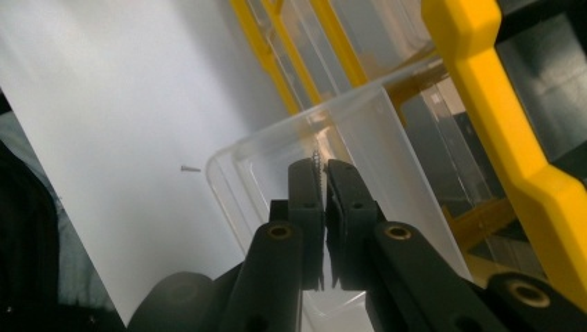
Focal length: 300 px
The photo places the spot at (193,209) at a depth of 38.6cm.
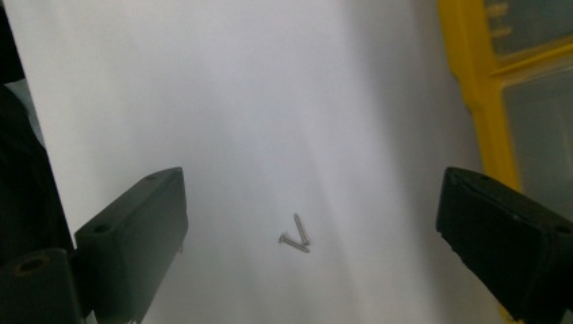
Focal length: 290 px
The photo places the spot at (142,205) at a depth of 7.2cm.
